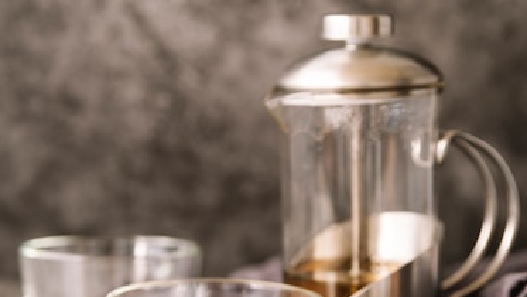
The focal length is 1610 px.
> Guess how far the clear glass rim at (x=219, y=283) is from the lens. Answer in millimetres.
Its depth is about 752 millimetres.
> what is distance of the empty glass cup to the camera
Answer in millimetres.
829 millimetres from the camera.
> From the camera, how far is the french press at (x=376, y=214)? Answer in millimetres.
Roughly 759 millimetres from the viewpoint.
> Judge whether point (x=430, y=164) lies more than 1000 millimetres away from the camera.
nope
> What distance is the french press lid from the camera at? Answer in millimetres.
736 millimetres, roughly.
